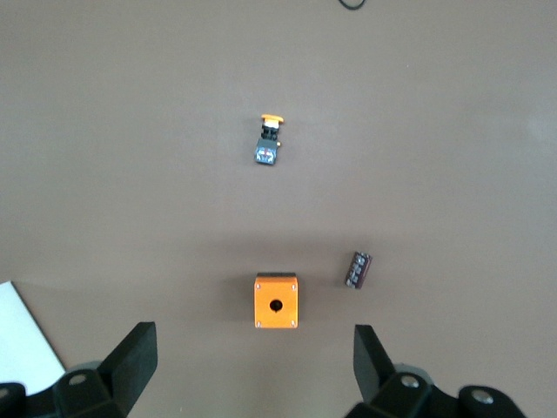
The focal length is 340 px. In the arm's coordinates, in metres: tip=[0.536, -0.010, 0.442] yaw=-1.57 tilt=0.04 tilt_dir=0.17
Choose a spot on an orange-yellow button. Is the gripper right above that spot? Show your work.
Orange-yellow button: pixel (275, 289)
Where the gripper would land: (274, 224)
Error right in the image ≈ 0.002 m
Error up in the image ≈ -0.102 m
Image right, in the arm's axes = (cos(yaw), sin(yaw)) = (cos(-1.57), sin(-1.57)) = (0.001, -1.000)
Image up, in the arm's axes = (-sin(yaw), cos(yaw)) = (1.000, 0.001)
Move = error right · image right + error up · image up = 0.002 · (0.001, -1.000) + (-0.102) · (1.000, 0.001) = (-0.102, -0.002) m
Target = tip + move = (0.536, -0.010) + (-0.102, -0.002) = (0.434, -0.012) m
Length of the move = √((-0.102)² + (-0.002)²) = 0.102 m
Lined up (within 0.02 m)? 0.102 ≥ 0.02, so no
